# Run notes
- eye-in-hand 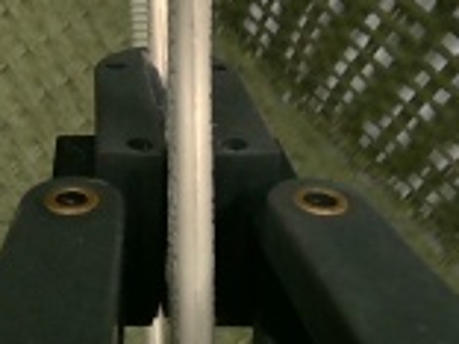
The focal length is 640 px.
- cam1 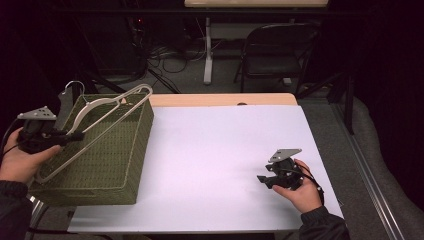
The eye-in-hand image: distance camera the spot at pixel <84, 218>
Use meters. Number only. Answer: 0.073
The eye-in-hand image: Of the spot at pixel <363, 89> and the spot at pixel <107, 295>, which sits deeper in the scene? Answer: spot at pixel <363, 89>
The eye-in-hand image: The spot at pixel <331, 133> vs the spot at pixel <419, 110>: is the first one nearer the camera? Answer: No.
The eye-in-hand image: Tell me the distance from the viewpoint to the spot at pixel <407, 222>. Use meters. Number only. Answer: 0.298
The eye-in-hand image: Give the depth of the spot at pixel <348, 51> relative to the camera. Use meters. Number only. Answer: 0.262
